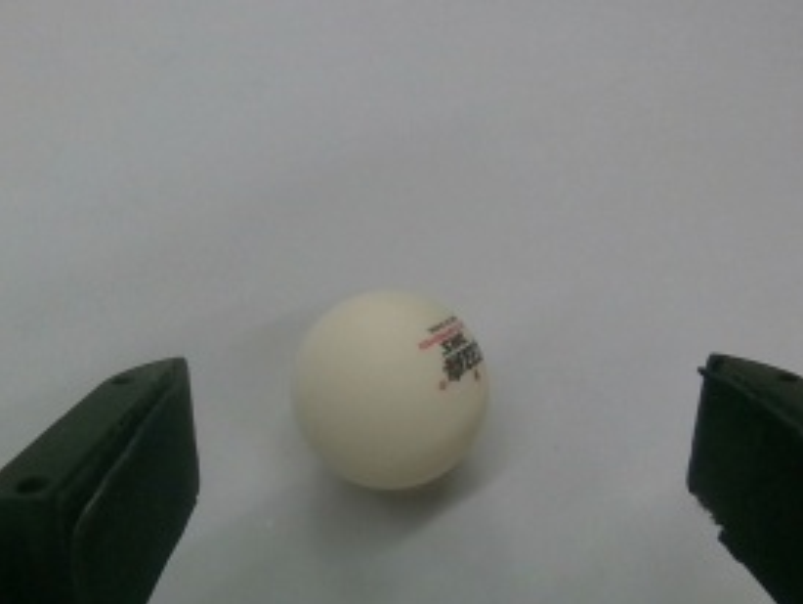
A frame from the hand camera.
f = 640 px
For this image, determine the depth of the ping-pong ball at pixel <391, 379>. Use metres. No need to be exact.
0.11 m
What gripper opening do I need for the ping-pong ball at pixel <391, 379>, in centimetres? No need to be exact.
4 cm
